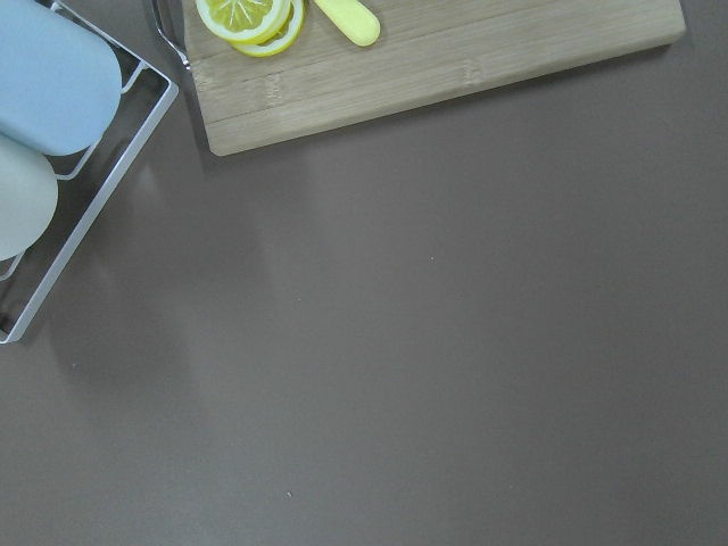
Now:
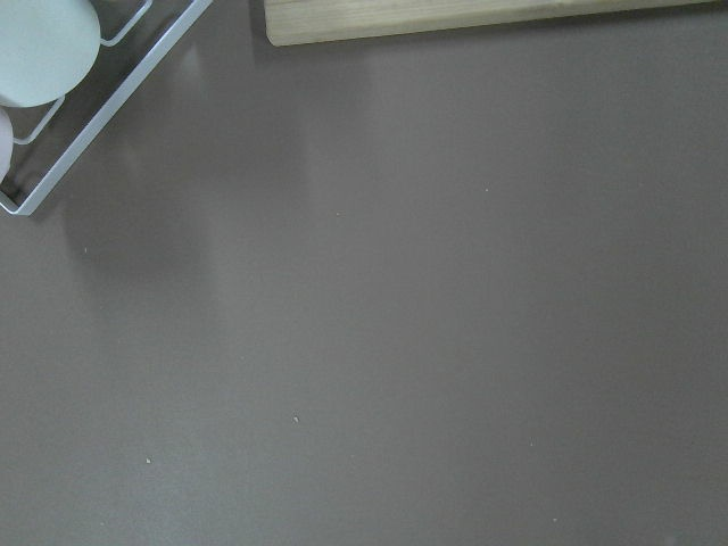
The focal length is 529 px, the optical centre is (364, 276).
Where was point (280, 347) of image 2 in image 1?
[265, 429]
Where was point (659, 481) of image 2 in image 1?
[636, 504]
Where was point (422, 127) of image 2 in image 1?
[364, 209]
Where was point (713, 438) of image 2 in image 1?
[680, 456]
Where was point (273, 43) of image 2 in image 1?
[218, 154]
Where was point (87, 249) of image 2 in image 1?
[75, 364]
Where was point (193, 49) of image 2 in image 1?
[147, 166]
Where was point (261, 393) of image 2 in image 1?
[253, 474]
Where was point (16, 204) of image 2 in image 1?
[5, 332]
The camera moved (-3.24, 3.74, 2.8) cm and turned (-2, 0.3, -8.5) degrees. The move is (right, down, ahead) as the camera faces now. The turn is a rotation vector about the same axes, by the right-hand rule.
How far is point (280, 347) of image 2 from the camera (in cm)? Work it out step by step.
Same point in image 1: (265, 429)
Lens distortion: small
With the camera's turn undone = (265, 429) rotated by (2, -0.3, 8.5) degrees = (243, 393)
Parallax in y = 393 - 347 = 46 px
Pixels from centre = 393 - 276 = 117 px
Depth = (focal length · move down - pixels from centre · move ahead) / parallax = (529 · 3.74 - 117 · 2.8) / 46 = (1978.46 - 327.6) / 46 = 1650.86 / 46 = 35.9 cm
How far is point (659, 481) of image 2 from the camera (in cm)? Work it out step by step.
Same point in image 1: (636, 504)
Lens distortion: small
With the camera's turn undone = (636, 504) rotated by (2, -0.3, 8.5) degrees = (594, 519)
Parallax in x = 594 - 659 = -65 px
Pixels from centre = 594 - 364 = 230 px
Depth = (focal length · move right - pixels from centre · move ahead) / parallax = (529 · (-3.24) - 230 · 2.8) / (-65) = (-1713.96 - 644) / (-65) = -2357.96 / (-65) = 36.3 cm
